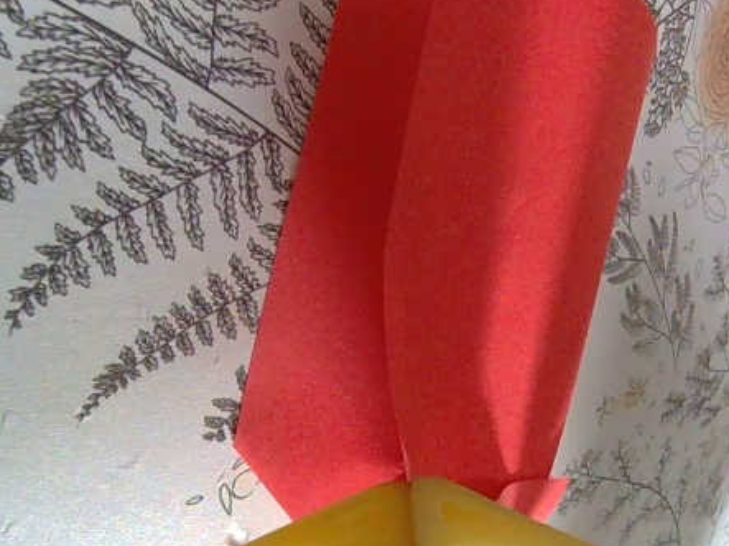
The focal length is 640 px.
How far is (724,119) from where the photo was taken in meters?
0.193

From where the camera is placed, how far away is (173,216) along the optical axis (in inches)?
3.84

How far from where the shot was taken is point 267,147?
0.339 ft

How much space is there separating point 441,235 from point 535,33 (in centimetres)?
4.5

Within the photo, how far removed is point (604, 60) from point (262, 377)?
0.103m

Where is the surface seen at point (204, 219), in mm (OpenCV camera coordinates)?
(-25, -8, 101)

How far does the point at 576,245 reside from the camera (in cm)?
15.5

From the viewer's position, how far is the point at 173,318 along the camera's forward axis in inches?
4.04

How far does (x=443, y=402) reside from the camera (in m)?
0.138

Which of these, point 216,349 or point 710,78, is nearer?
point 216,349

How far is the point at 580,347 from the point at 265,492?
92 millimetres

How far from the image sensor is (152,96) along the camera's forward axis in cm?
9.1

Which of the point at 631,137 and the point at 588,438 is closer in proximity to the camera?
the point at 631,137

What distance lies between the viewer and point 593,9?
0.136 meters

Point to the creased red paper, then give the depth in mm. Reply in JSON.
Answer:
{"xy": [501, 196], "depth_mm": 133}

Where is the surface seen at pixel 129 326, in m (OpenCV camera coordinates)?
(-0.035, 0.008, 0.099)

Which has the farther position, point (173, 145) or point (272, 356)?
point (272, 356)

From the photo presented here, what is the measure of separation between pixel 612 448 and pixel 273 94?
0.173 meters
